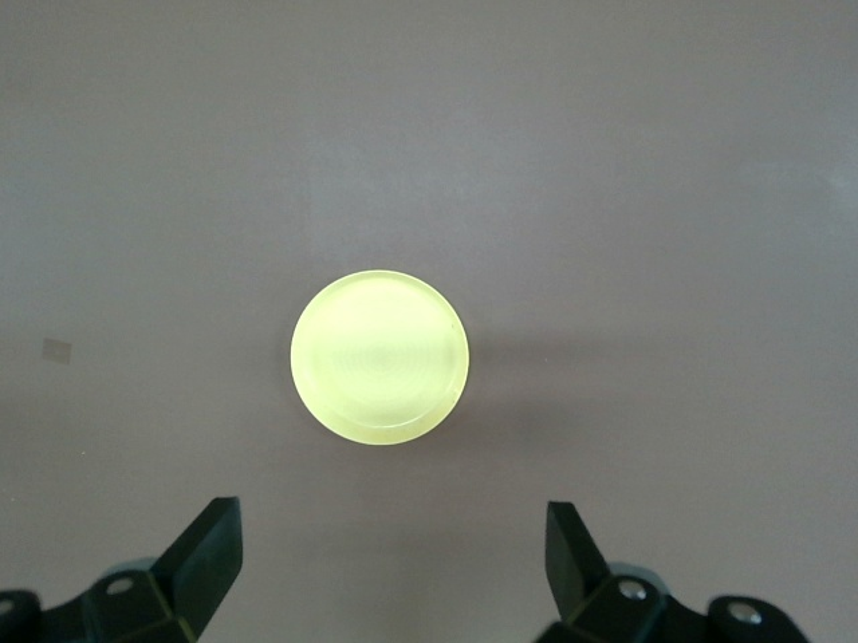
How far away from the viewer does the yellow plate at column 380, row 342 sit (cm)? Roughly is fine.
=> about 55 cm
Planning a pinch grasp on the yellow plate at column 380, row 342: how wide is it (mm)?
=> about 186 mm
